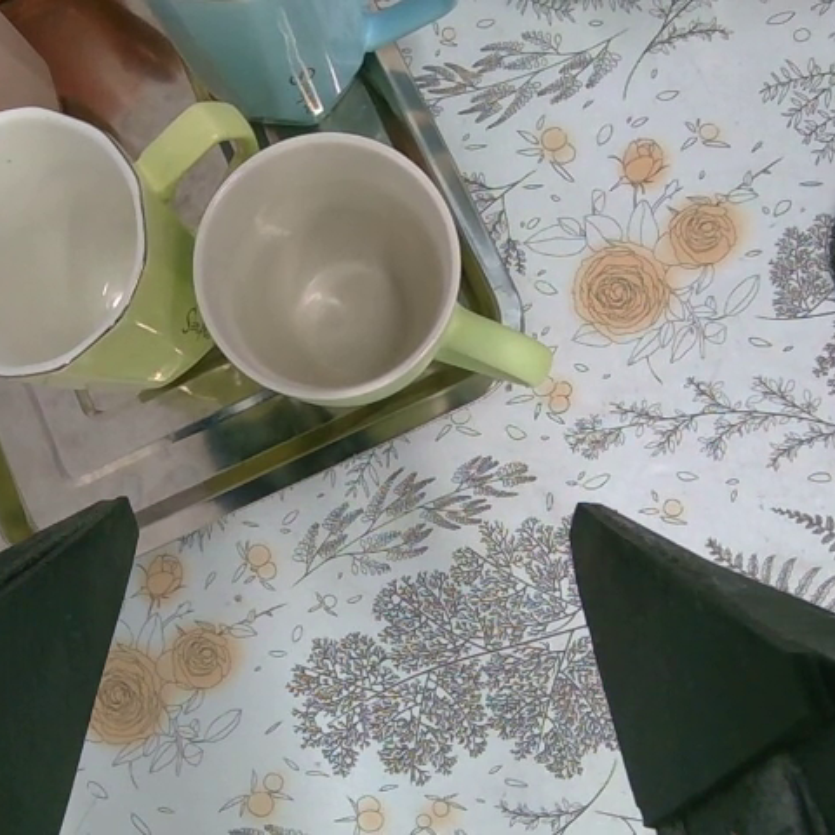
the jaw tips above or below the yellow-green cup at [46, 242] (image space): below
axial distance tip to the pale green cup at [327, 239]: 16.8cm
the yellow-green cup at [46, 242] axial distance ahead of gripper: 16.1cm
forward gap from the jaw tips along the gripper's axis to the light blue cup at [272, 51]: 18.3cm
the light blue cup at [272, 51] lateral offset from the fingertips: left by 2.9cm
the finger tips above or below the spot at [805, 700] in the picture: above
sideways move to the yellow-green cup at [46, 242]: left by 12.1cm
